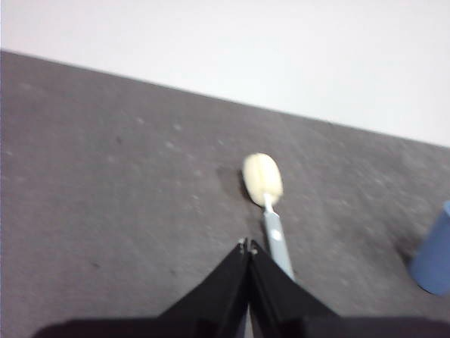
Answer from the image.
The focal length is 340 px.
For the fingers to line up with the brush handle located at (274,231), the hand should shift 3cm right.
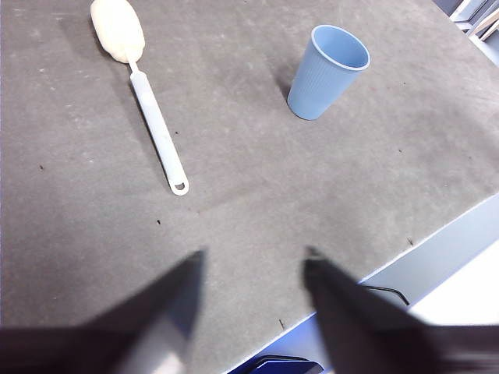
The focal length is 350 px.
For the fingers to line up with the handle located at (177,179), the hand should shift 8cm left.
